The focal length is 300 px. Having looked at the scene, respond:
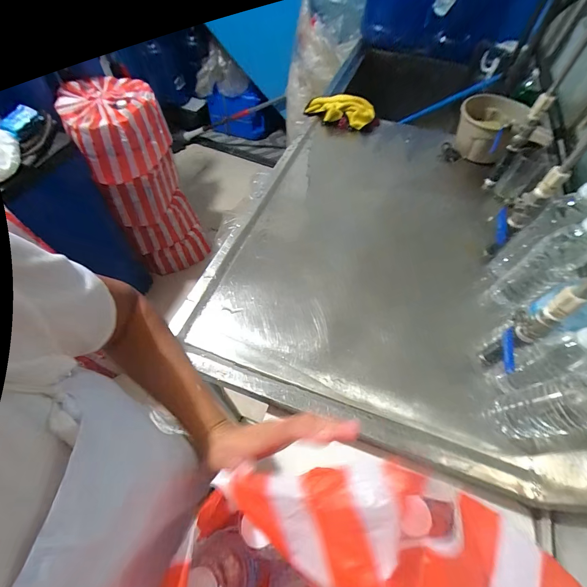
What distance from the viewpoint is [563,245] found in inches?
17.69

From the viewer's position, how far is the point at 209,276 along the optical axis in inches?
23.19

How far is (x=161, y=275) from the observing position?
5.223 feet

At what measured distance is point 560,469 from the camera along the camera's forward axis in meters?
0.415

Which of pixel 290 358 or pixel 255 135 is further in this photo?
pixel 255 135

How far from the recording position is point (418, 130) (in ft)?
3.613

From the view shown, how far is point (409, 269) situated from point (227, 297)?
1.376ft

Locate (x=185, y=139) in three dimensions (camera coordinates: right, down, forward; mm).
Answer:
(-701, -1002, 1968)

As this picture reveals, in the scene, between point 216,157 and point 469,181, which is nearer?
point 469,181

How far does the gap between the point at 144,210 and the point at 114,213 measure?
0.112 meters

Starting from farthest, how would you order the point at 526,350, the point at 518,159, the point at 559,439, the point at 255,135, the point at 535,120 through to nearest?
the point at 255,135, the point at 518,159, the point at 535,120, the point at 526,350, the point at 559,439

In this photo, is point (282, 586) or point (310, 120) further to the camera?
point (310, 120)

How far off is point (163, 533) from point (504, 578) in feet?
0.821

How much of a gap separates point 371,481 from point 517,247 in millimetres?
545

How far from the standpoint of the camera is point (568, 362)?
0.377 m

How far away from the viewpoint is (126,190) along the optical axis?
3.599ft

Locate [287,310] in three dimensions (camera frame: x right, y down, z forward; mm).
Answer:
(-11, 32, 564)

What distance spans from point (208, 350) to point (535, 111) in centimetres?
78.9

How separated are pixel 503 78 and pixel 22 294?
1.265m

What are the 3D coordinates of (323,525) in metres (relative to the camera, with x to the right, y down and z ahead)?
(0.021, 0.163, 0.213)

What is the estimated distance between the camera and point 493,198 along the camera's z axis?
761 mm

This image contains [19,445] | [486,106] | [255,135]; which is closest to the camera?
[19,445]

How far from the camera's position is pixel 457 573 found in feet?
0.651
